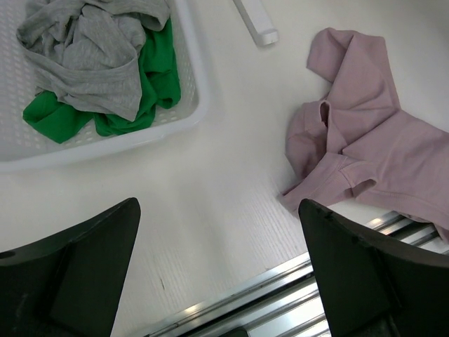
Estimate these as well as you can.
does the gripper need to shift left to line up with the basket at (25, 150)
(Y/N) Y
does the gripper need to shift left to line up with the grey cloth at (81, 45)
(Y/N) Y
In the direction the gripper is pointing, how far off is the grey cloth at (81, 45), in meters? 0.207 meters
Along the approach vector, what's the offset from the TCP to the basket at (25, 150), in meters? 0.156 meters
